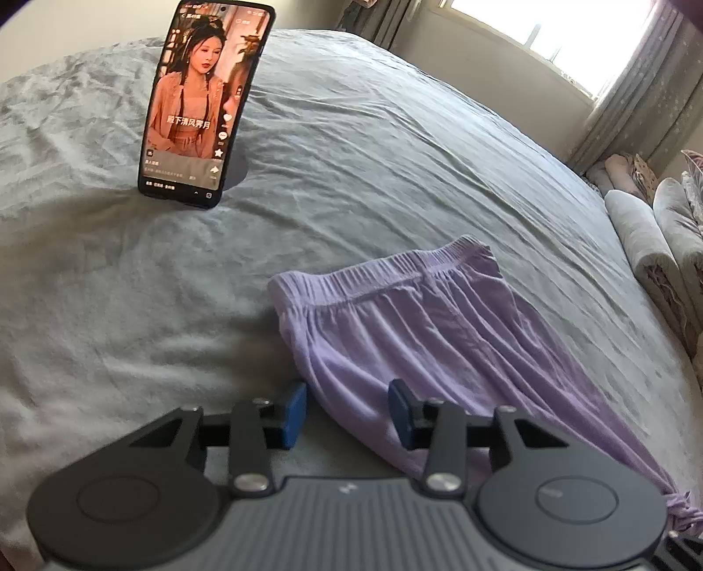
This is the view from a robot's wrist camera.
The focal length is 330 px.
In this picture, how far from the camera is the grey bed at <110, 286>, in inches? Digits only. 6.1
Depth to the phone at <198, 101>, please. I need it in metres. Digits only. 0.180
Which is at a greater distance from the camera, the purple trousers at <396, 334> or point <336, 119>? point <336, 119>
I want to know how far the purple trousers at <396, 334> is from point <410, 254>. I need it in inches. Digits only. 2.9
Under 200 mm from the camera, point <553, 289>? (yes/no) no
